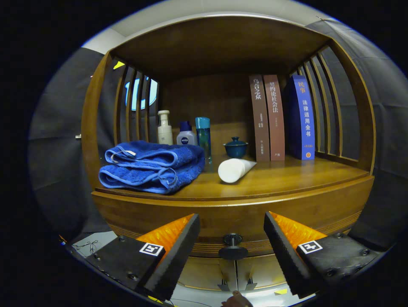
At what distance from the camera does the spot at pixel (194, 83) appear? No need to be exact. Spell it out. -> nineteen inches
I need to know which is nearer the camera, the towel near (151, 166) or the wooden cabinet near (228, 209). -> the wooden cabinet
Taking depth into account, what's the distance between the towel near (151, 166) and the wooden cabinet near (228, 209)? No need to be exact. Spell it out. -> five inches
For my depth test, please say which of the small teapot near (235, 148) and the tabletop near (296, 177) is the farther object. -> the small teapot
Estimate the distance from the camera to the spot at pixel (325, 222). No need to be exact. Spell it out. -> five inches
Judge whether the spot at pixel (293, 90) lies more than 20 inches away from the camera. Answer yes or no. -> no
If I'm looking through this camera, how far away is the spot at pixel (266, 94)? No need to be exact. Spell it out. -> twelve inches
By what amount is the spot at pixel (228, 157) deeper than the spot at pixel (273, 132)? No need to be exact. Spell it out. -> four inches
